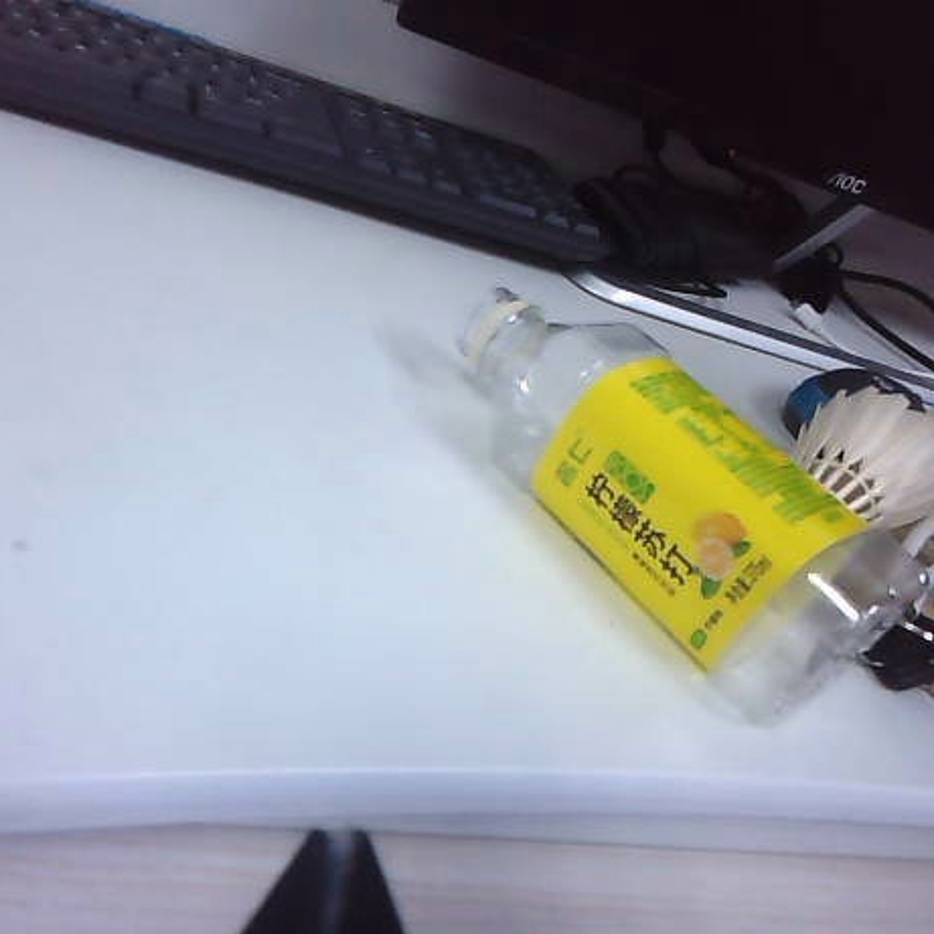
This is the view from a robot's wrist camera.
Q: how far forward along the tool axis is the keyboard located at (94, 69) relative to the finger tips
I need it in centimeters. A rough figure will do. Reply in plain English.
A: Looking down the gripper's axis, the fingertips are behind the keyboard located at (94, 69) by 36 centimeters.
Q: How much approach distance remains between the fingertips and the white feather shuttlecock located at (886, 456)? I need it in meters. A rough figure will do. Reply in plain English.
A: The gripper's remaining advance to be level with the white feather shuttlecock located at (886, 456) is 0.24 meters.
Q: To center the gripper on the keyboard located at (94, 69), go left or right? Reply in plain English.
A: To bring the tool in line with the keyboard located at (94, 69), nudge it left.
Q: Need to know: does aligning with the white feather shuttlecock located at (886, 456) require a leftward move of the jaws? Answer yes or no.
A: No
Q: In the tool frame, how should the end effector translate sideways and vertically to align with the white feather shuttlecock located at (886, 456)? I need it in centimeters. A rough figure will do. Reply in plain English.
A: To center the white feather shuttlecock located at (886, 456) on the tool axis, the gripper moves 17 centimeters to the right and 8 centimeters down.
